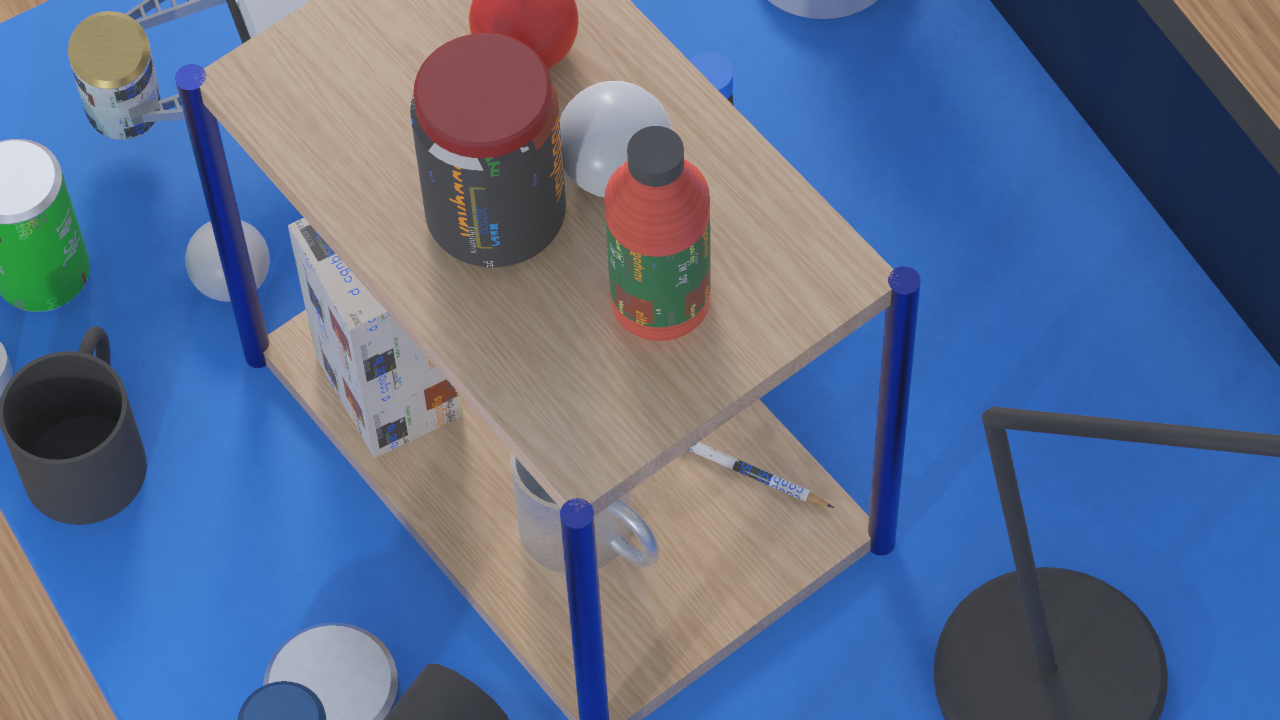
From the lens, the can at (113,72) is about 2.2 meters away.
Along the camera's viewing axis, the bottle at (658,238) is 1.8 meters out.
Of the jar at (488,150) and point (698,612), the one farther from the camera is point (698,612).
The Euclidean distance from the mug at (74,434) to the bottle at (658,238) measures 0.6 meters.
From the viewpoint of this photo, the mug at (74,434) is 2.3 meters away.
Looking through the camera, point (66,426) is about 2.3 meters away.
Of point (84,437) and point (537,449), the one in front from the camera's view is point (537,449).
